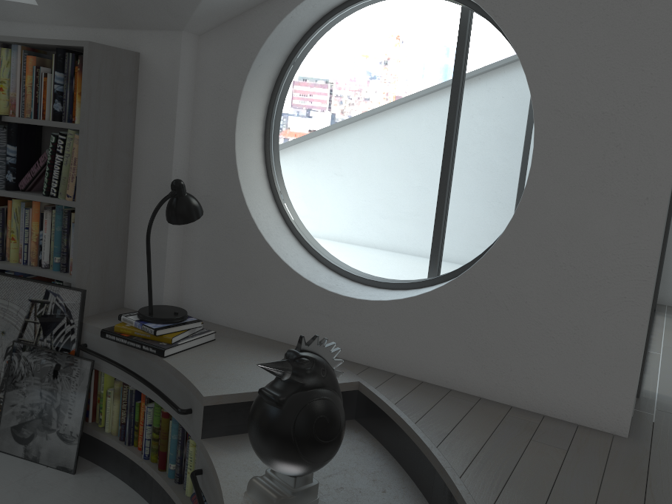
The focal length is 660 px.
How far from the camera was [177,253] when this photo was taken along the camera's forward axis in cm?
347

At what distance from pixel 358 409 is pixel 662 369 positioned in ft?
5.72

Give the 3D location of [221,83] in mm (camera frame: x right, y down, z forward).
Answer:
(-581, -853, 3285)

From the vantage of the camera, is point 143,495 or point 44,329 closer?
point 143,495

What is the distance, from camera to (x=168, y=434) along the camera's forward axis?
2927 mm

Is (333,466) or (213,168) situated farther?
(213,168)

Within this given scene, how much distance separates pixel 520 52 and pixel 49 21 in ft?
8.12

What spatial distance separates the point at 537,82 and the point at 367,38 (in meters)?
32.5

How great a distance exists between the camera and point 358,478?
239 cm

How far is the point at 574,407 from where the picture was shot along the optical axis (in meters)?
2.65

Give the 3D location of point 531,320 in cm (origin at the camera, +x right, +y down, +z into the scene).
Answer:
(79, 28, 270)

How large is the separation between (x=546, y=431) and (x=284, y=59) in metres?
2.17

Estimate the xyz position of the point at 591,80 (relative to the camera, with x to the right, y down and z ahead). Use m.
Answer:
(0.97, -0.65, 2.49)

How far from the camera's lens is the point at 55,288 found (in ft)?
10.7

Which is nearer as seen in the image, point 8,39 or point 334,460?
point 334,460

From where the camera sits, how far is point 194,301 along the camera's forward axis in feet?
11.5

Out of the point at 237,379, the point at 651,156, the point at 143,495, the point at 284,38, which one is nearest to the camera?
the point at 651,156

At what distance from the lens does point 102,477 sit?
10.4 feet

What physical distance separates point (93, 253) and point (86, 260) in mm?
51

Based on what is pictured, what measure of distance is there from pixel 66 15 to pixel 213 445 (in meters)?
2.37

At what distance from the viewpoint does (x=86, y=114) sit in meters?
3.10

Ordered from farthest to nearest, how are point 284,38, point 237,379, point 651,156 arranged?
1. point 284,38
2. point 237,379
3. point 651,156

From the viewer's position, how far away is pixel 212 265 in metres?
3.43
